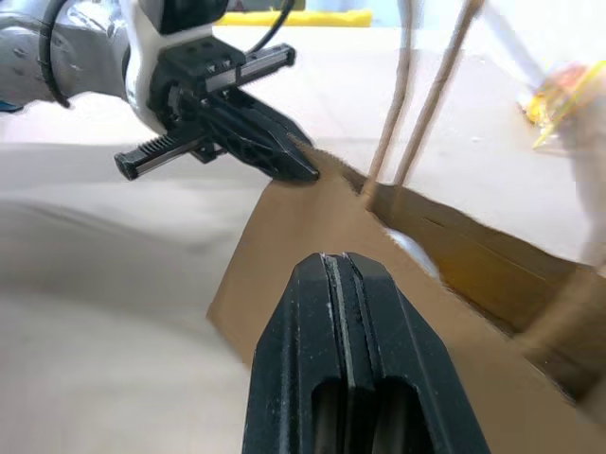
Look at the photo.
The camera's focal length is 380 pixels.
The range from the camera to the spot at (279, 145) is 18.5 cm.
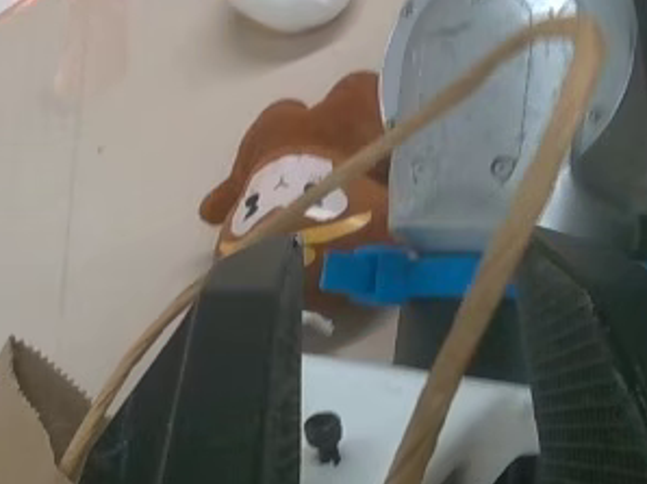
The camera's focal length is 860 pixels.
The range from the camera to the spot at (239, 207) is 30.1 cm.
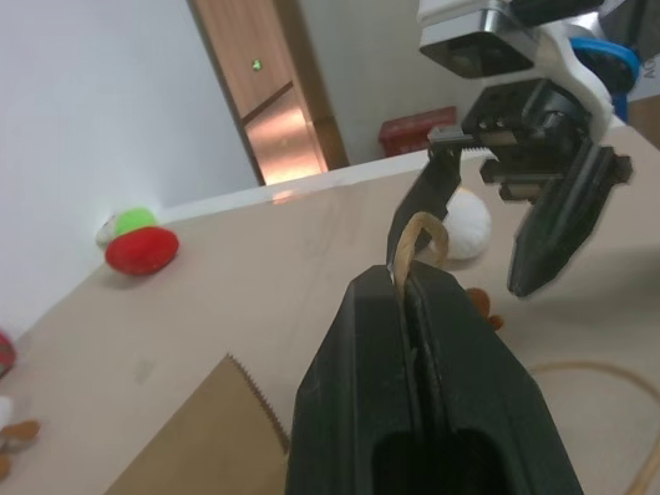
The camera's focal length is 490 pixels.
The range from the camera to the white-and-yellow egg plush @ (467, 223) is 46.7 cm.
